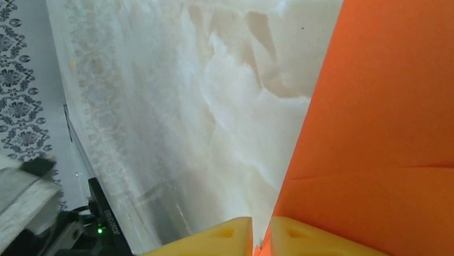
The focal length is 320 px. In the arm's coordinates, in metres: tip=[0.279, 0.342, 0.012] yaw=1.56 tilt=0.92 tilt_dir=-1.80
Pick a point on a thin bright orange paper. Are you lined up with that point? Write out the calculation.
Thin bright orange paper: at (405, 168)
Where the gripper would land if it went straight down: (282, 222)
Gap right in the picture: about 0.036 m
Gap up in the picture: about 0.032 m
Picture right, in the arm's axes = (cos(yaw), sin(yaw)) = (cos(1.56), sin(1.56)) = (0.011, 1.000)
Picture up, in the arm's axes = (-sin(yaw), cos(yaw)) = (-1.000, 0.011)
Move = gap right * picture right + gap up * picture up = 0.036 * (0.011, 1.000) + 0.032 * (-1.000, 0.011) = (-0.032, 0.036) m
New position = tip + move = (0.279, 0.342) + (-0.032, 0.036) = (0.247, 0.378) m
Length of the move = sqrt((-0.032)^2 + 0.036^2) = 0.048 m
Lined up (within 0.02 m)? 0.048 >= 0.02, so no
